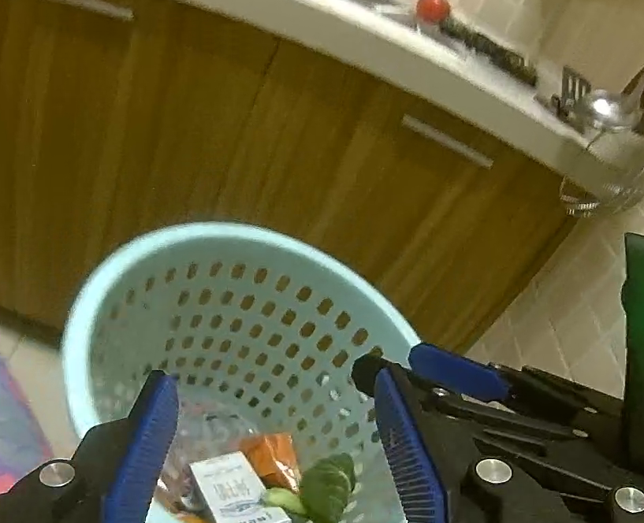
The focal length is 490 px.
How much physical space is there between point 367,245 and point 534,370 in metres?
0.489

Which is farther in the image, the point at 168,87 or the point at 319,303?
the point at 168,87

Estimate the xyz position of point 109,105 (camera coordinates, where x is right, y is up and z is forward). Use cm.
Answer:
(-27.9, 20.9, 57.9)

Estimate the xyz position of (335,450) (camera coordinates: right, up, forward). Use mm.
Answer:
(15, -175, 428)

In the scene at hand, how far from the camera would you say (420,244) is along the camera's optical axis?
717 millimetres

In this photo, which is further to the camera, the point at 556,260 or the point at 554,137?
the point at 556,260

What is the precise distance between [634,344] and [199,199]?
0.614 m

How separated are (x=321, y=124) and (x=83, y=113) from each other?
32.5 cm

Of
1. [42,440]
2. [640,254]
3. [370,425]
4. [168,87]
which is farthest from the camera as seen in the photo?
[168,87]

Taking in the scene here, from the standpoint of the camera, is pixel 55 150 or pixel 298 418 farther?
pixel 55 150

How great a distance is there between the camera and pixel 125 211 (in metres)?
0.684

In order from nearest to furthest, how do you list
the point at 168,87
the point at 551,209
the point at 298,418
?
the point at 298,418
the point at 168,87
the point at 551,209

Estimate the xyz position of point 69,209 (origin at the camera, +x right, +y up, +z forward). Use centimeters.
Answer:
(-39.1, 8.1, 68.1)

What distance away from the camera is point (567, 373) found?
0.619 metres

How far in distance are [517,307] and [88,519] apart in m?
0.800

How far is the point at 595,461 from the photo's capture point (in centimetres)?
13.2

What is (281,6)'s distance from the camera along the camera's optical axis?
49.5cm

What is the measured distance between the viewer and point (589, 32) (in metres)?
0.759

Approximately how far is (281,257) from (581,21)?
82.9 centimetres

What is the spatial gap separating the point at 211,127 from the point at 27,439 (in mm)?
506

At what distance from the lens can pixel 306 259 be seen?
40.1cm

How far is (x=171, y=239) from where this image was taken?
1.116 ft

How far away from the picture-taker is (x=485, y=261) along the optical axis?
0.735m
